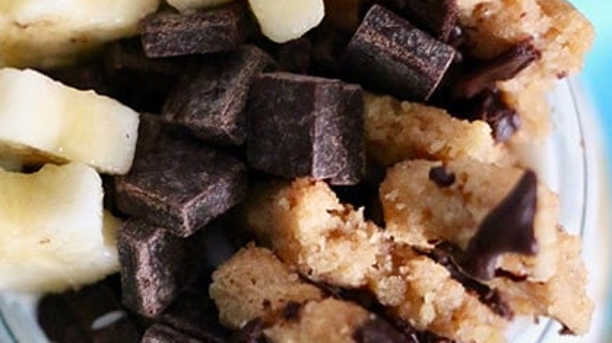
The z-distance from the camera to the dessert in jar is 20.7 centimeters.
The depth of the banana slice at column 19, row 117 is 19.8 centimeters.
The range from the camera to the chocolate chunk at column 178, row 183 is 20.1 centimeters.
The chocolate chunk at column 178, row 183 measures 1.0 centimeters across.
